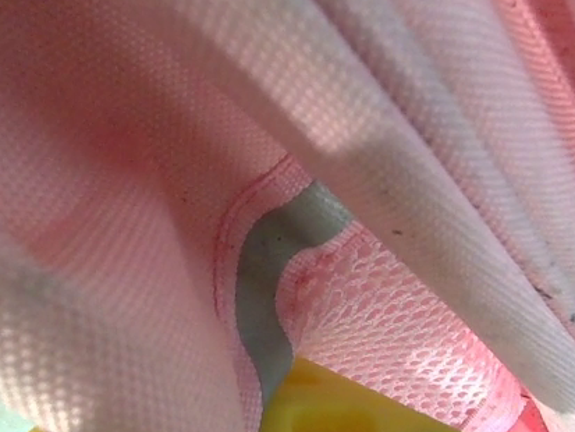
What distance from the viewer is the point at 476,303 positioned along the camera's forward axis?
7.4cm

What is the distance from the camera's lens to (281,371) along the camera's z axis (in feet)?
0.27

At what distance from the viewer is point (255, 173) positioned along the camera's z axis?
0.08 metres

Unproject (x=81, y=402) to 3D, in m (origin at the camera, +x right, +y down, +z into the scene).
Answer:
(-0.019, 0.017, 0.049)

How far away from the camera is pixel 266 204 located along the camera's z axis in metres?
0.08

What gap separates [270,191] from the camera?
8.1 centimetres

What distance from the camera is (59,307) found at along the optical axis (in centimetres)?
4.8

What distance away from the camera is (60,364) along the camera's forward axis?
48 mm

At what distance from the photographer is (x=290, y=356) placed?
8.5 cm

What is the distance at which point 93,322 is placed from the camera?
0.05 meters
